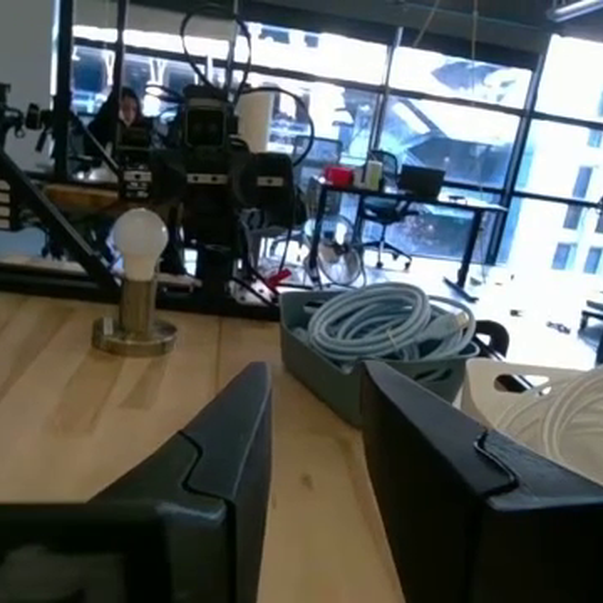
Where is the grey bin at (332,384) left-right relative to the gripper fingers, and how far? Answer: 4.5 centimetres to the right
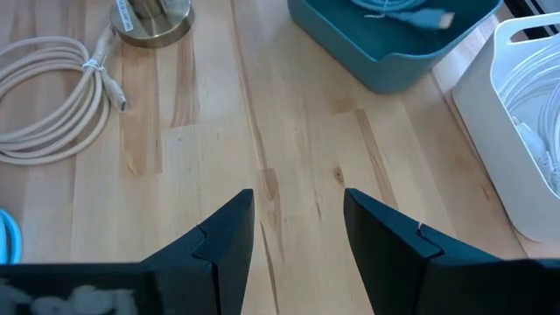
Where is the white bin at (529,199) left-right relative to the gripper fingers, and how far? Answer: 20.5 centimetres to the right
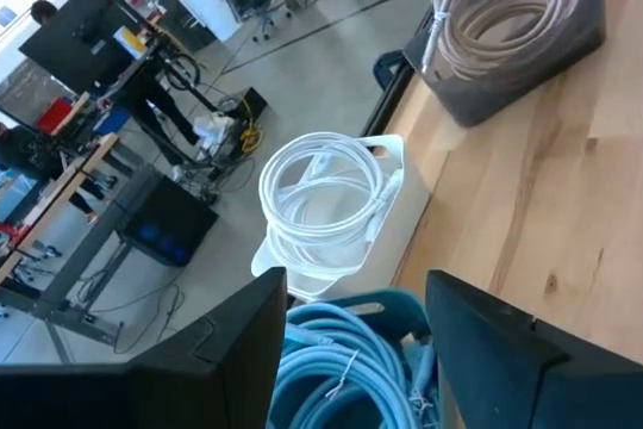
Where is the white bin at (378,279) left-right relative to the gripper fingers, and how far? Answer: 4.7 centimetres to the right
